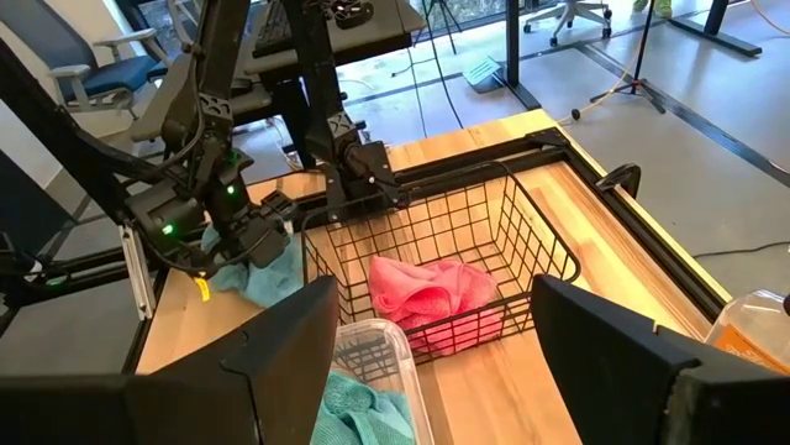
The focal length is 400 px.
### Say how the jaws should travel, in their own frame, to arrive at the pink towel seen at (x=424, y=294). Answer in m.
0.013 right, 0.186 down and 0.309 forward

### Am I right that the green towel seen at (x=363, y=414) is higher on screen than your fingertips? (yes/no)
No

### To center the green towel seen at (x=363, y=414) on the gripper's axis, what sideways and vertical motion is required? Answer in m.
0.043 left and 0.208 down

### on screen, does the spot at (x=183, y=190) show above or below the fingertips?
Above

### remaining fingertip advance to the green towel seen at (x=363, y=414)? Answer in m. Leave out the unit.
0.155

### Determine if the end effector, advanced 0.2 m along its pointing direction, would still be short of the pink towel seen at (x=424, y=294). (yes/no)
Yes

